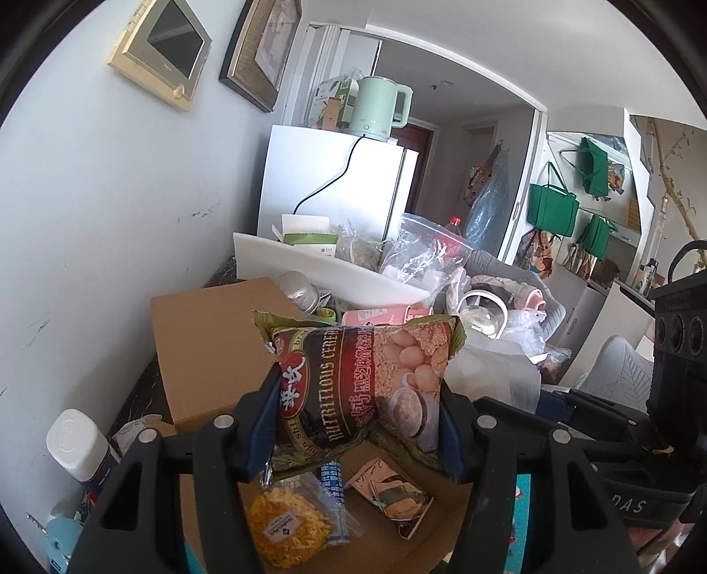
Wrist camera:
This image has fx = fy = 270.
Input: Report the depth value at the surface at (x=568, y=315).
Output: about 1.601 m
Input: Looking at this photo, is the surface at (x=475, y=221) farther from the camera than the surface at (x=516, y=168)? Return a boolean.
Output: true
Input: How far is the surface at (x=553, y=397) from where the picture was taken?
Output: about 0.127 m
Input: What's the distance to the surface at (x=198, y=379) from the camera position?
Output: about 0.253 m
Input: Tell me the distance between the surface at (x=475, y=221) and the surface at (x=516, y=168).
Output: about 0.564 m
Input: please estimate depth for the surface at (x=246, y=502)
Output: about 0.195 m
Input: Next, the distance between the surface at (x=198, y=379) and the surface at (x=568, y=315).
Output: about 2.275 m
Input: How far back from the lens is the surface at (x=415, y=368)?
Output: about 0.093 m
